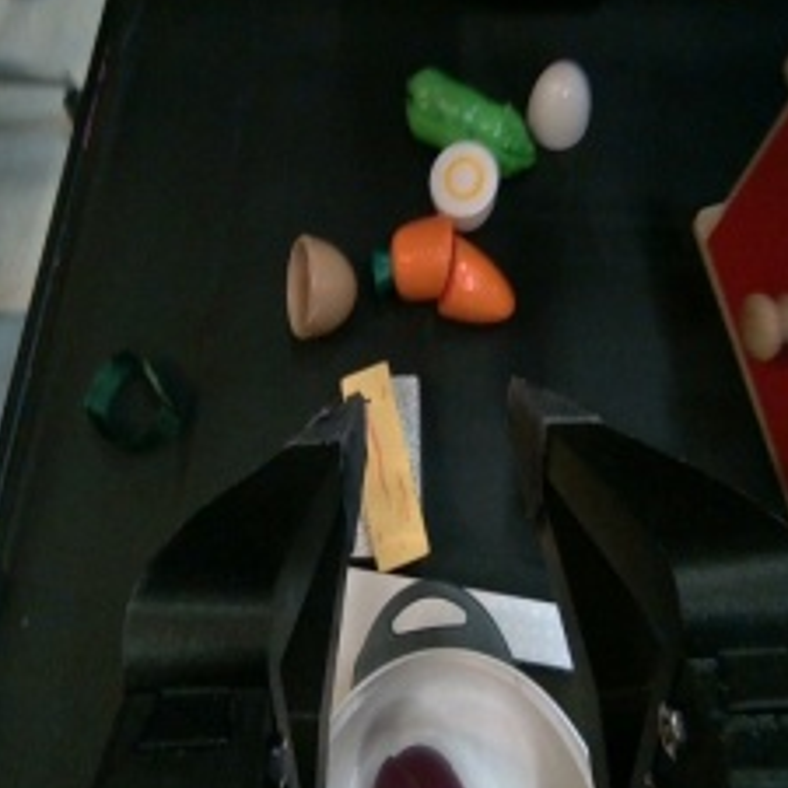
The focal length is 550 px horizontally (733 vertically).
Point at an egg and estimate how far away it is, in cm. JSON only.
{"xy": [562, 103], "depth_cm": 32.1}
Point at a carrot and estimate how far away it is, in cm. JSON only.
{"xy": [453, 264], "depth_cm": 29.8}
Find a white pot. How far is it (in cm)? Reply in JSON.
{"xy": [436, 726], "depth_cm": 21.3}
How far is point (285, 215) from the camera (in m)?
0.34
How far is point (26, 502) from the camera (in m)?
0.30
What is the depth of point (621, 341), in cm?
30.3
